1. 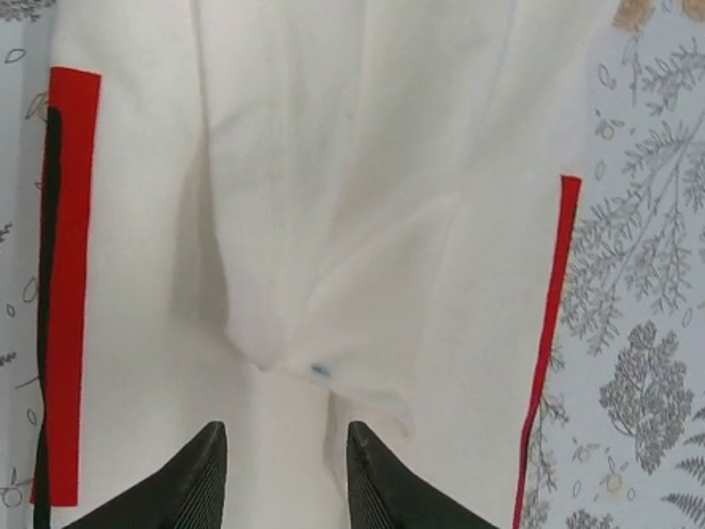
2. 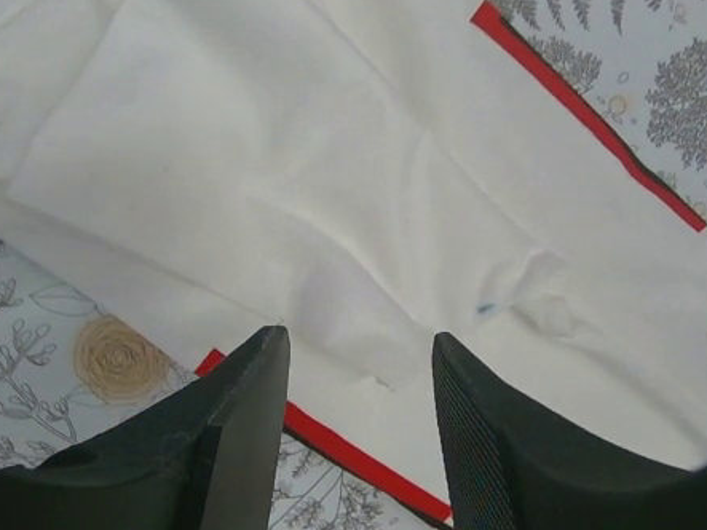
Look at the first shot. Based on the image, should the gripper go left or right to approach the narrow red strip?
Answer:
Left.
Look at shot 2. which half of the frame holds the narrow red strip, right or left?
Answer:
Right.
